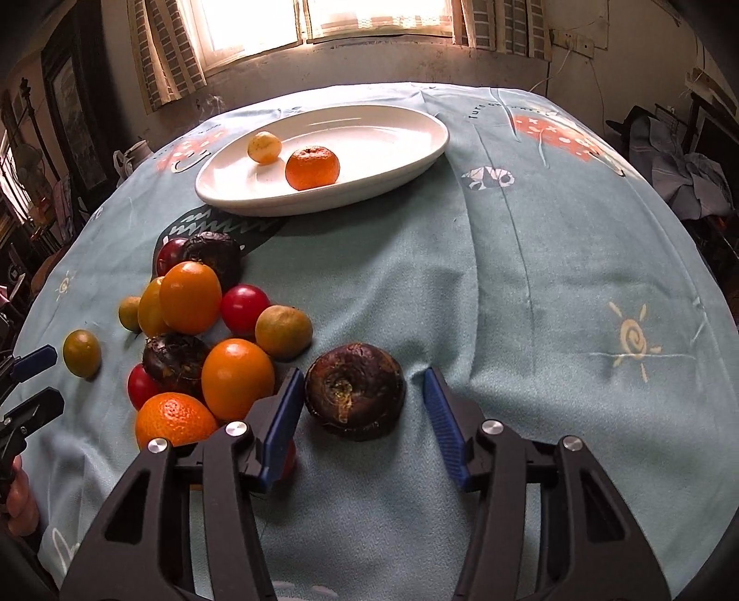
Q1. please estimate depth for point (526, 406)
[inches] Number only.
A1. 4.0

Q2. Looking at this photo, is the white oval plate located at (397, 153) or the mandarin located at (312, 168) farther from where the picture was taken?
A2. white oval plate

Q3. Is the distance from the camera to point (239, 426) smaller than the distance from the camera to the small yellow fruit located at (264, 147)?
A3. yes

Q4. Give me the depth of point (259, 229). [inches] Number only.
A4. 8.2

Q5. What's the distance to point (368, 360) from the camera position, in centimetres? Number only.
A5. 10.9

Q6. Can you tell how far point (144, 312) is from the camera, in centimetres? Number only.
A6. 13.7

